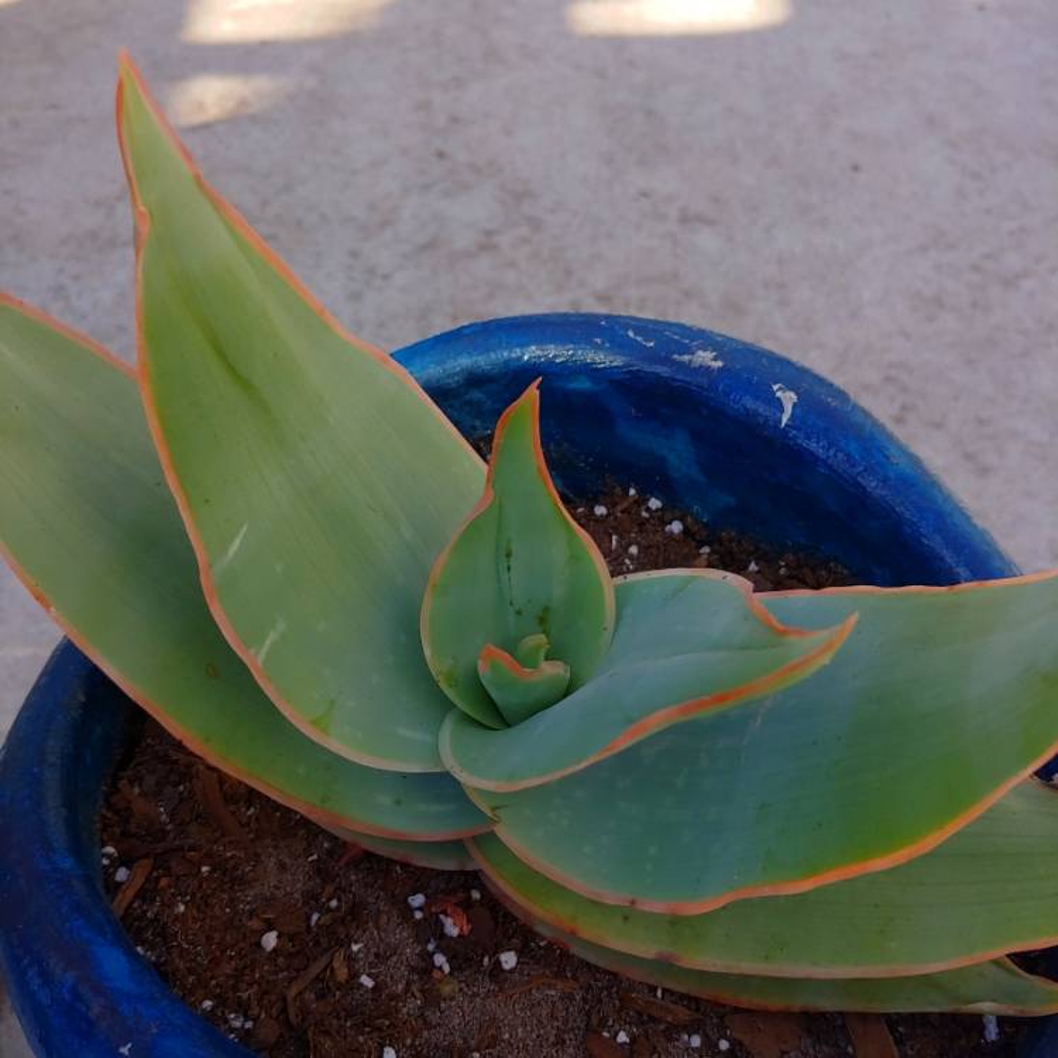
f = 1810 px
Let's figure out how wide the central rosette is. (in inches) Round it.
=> 2 inches
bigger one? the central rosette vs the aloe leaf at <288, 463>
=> The aloe leaf
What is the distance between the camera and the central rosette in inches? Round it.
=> 21 inches
